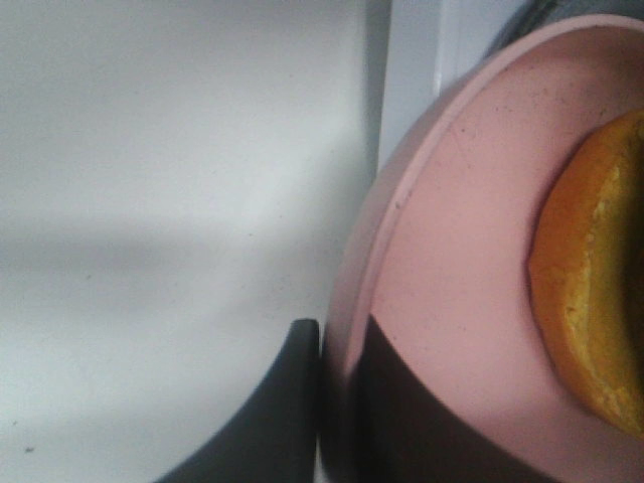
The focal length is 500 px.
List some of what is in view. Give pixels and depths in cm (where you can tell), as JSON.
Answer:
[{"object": "burger", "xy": [589, 303]}, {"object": "plate", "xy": [453, 253], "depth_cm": 14.5}]

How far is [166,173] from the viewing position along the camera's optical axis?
6.60 inches

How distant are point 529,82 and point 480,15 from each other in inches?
1.22

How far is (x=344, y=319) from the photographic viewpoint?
9.6 centimetres

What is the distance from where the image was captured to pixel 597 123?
0.158 m

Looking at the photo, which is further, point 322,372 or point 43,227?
point 43,227

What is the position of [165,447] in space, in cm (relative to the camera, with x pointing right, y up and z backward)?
(-5.5, -7.9, -17.9)

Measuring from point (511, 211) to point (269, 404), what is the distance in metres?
0.105

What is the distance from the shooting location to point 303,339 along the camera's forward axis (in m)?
0.104

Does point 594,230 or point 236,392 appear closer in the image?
point 594,230

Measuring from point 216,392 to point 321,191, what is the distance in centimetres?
8.5

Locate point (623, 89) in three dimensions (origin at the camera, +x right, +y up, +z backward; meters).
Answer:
(0.091, 0.040, -0.153)

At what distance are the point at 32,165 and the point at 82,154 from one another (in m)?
0.013

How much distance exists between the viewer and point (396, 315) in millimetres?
134

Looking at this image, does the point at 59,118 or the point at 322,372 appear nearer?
the point at 322,372

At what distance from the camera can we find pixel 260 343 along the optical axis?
0.193 metres

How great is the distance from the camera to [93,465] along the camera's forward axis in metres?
0.167

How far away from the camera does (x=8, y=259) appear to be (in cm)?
14.8
